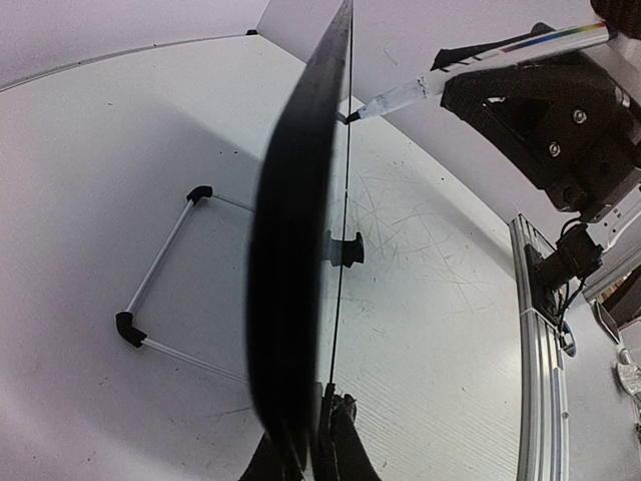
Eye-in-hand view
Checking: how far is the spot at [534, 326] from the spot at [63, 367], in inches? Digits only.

22.4

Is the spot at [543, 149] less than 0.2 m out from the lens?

Yep

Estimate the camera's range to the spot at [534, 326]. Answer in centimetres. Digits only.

43.6

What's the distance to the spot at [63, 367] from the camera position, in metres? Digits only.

0.160

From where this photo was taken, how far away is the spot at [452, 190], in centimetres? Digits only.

60.8

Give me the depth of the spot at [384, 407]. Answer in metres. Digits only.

0.253

